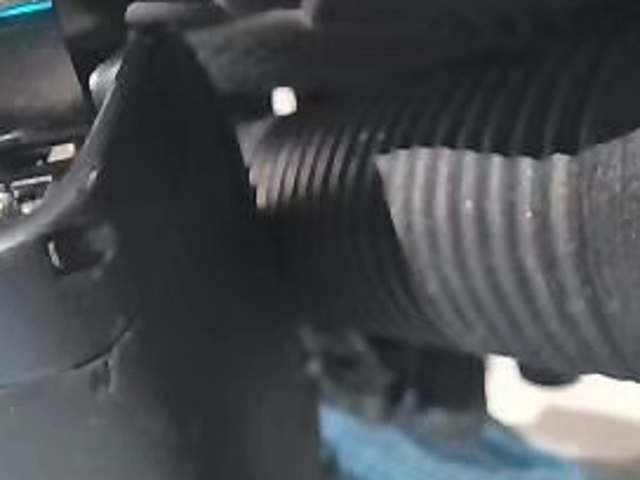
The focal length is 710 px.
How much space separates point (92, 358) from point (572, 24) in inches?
2.17

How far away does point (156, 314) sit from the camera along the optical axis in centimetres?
6.6

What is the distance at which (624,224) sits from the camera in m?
0.062

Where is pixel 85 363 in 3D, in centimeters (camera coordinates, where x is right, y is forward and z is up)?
(-2.0, 6.3, -1.1)

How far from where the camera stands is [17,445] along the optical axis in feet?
0.222

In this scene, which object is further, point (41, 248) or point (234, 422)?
point (234, 422)

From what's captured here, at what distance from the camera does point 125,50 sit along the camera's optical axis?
0.066 m

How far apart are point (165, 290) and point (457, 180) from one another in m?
0.031

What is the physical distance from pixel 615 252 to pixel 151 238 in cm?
4.2

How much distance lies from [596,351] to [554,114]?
0.023 meters

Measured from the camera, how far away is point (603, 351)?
0.222 feet

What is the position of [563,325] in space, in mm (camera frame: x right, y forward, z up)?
(24, 68, -8)

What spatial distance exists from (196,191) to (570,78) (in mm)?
38

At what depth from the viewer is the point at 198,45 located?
0.084 metres

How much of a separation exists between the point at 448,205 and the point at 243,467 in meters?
0.038

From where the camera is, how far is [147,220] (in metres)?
0.065

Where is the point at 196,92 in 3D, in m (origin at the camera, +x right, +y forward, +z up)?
(-0.012, 0.074, 0.015)

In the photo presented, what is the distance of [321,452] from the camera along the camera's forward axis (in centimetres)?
9.8

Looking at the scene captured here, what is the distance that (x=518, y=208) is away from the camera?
0.068m
